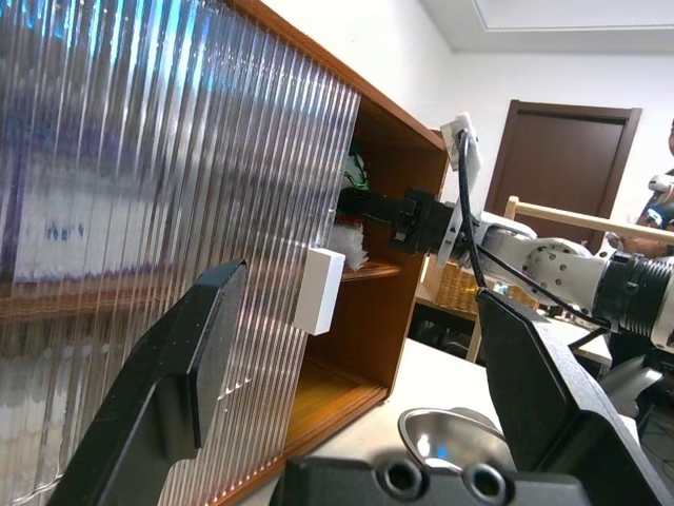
How far is the spot at <62, 154> away from the spot at <77, 277> in mm? A rough figure will do.
=> 49
For this image, determine the depth of the spot at <22, 40>. I need it in mm. A rough figure will do.
=> 129
Is the distance from the camera to the spot at <260, 240> smaller than the distance from the camera to the spot at <238, 40>? (Y/N)
=> N
Which one's further back, the spot at <64, 17> or the spot at <238, 95>?
=> spot at <238, 95>
So is the spot at <62, 154> further from the camera than 80 mm, would you say? (Y/N)
=> Y
What is the distance between the spot at <238, 95> and the spot at <64, 17>, measured point to point in mm? A rough figure will do.
=> 82
Tell me the distance between the spot at <260, 240> and the spot at <238, 40>. I need it in mm. A rough figure will do.
=> 107
what is distance of the spot at <77, 277> to the camera
I need it in mm. A rough figure will do.
=> 166
